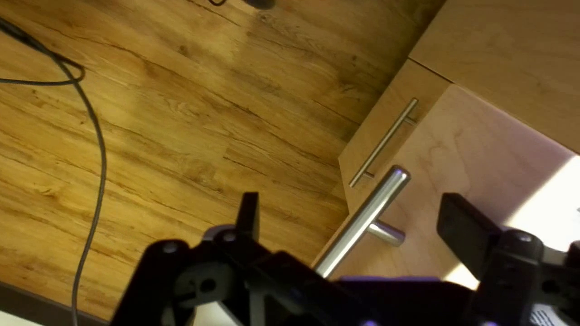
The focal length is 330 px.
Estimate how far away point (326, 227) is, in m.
1.137
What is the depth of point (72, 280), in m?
1.289
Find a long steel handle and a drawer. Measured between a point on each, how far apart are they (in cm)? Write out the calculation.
Long steel handle: pixel (403, 118), depth ≈ 60.3 cm
Drawer: pixel (418, 84), depth ≈ 67.4 cm
Offset in the image plane ≈ 9.5 cm
Depth offset = 67.4 - 60.3 = 7.1 cm
Total distance = √(offset in the image plane² + depth offset²) = √(9.5² + 7.1²) = 11.9 cm
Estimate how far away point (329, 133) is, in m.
0.984
